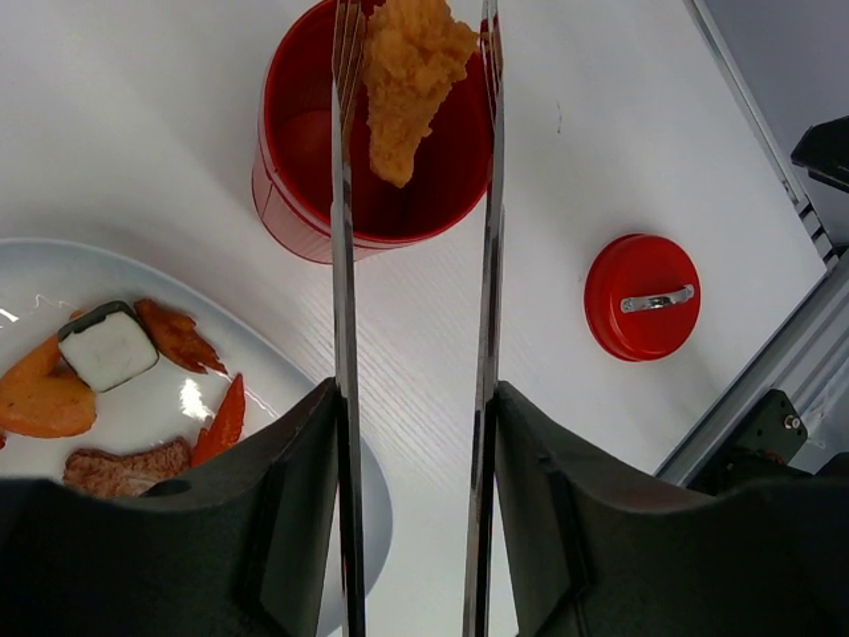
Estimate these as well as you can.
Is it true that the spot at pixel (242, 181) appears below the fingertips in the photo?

no

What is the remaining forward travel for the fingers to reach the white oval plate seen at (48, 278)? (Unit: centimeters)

12.4 cm

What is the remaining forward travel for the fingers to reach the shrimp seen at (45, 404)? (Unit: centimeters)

6.7 cm

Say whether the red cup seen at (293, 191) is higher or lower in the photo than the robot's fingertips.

higher

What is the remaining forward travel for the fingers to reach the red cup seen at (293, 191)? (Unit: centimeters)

9.2 cm

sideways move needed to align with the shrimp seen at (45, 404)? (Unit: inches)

8.3 in to the left

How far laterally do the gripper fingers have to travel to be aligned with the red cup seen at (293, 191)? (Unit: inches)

2.0 in to the left

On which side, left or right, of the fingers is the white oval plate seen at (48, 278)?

left

